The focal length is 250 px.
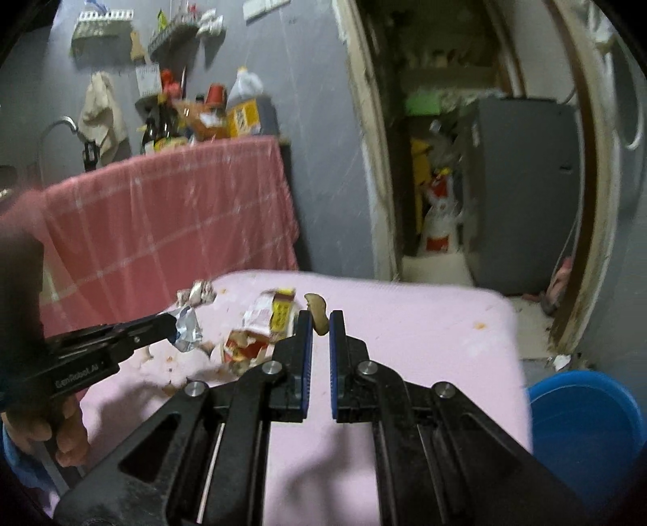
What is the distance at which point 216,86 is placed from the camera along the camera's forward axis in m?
0.624

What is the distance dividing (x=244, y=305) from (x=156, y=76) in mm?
962

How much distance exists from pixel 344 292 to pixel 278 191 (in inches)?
15.05

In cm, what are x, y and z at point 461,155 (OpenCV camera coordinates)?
(78.4, -56.0, 112.1)

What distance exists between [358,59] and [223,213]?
51.0 cm

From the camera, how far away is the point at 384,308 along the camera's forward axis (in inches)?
10.68

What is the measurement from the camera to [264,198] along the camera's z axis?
56.7cm

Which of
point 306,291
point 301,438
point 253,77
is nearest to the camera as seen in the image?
point 301,438

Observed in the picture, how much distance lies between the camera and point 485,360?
0.162 meters

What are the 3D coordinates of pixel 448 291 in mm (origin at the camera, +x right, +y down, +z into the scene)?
(159, 42, 274)

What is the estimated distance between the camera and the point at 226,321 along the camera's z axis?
0.292m

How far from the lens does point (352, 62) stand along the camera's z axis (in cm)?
48.8

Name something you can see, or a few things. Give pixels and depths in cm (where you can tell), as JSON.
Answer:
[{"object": "bin", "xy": [586, 421]}, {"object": "peel", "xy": [318, 310], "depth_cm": 12.4}, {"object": "red-draped counter", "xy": [170, 211], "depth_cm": 35.6}]

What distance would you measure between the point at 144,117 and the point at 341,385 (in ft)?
3.537

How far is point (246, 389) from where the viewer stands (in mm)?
67

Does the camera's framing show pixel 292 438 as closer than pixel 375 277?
Yes

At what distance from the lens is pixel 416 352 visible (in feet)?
0.646

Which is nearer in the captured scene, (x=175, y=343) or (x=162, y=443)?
(x=162, y=443)
